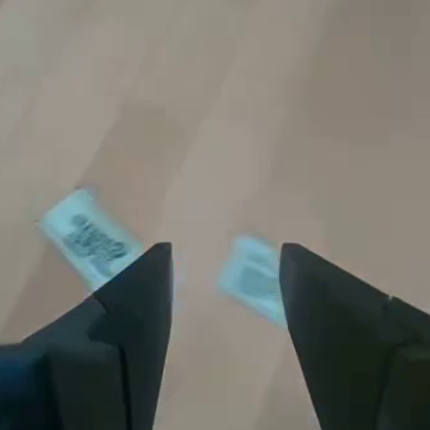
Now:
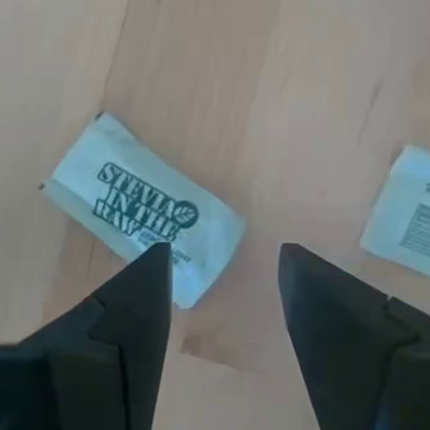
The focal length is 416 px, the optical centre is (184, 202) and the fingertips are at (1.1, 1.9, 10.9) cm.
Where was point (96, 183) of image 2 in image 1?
[70, 224]
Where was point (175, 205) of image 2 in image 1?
[115, 244]
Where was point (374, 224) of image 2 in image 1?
[225, 273]
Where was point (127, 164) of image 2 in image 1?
[91, 216]
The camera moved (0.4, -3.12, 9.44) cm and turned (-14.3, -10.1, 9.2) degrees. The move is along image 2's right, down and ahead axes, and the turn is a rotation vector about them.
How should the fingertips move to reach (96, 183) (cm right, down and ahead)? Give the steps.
Same point in image 1: (70, 224)
Lens distortion: small
Without the rotation = (70, 224) rotated by (14.3, 10.1, -9.2) degrees = (142, 132)
Disparity in y = 132 − 183 = -51 px
Pixels from centre = 132 − 202 = -70 px
Depth = (focal length × move down − pixels from centre × move ahead) ÷ disparity = (416 × (-3.12) − (-70) × 9.44) ÷ (-51) = (-1297.92 − (-660.8)) ÷ (-51) = -637.12 ÷ (-51) = 12.5 cm
Right of the camera = (x − centre x) × depth ÷ focal length = (96 − 184) × 12.5 ÷ 416 = -2.6 cm
Down from the camera = (y − centre y) × depth ÷ focal length = (183 − 202) × 12.5 ÷ 416 = -0.6 cm
Offset = (right, down, depth) − fingertips = (-2.6, -0.6, 12.5) − (1.1, 1.9, 10.9) = (-3.7, -2.5, 1.6) cm
Between the fingers? no
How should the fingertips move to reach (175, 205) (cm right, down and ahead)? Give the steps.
Same point in image 1: (115, 244)
Lens distortion: small
Without the rotation = (115, 244) rotated by (14.3, 10.1, -9.2) degrees = (188, 144)
Disparity in y = 144 − 205 = -61 px
Pixels from centre = 144 − 202 = -58 px
Depth = (focal length × move down − pixels from centre × move ahead) ÷ disparity = (416 × (-3.12) − (-58) × 9.44) ÷ (-61) = (-1297.92 − (-547.52)) ÷ (-61) = -750.4 ÷ (-61) = 12.3 cm
Right of the camera = (x − centre x) × depth ÷ focal length = (175 − 184) × 12.3 ÷ 416 = -0.3 cm
Down from the camera = (y − centre y) × depth ÷ focal length = (205 − 202) × 12.3 ÷ 416 = 0.1 cm
Offset = (right, down, depth) − fingertips = (-0.3, 0.1, 12.3) − (1.1, 1.9, 10.9) = (-1.4, -1.8, 1.4) cm
Between the fingers? no
